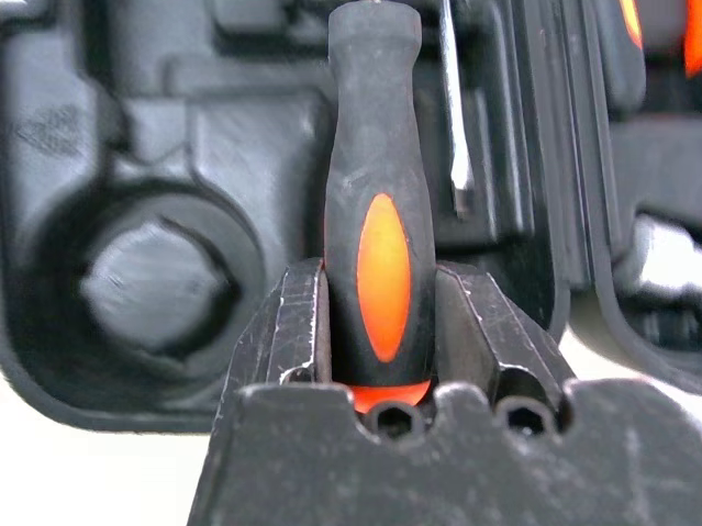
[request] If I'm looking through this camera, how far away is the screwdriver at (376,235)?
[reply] Maybe 3.4 inches.
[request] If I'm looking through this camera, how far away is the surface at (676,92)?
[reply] Maybe 4.9 inches.
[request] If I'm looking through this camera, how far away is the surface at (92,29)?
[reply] Maybe 4.5 inches.
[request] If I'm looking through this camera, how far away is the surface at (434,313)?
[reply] Maybe 3.5 inches.
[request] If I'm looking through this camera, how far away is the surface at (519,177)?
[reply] Maybe 4.4 inches.
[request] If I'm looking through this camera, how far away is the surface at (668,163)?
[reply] Maybe 4.6 inches.
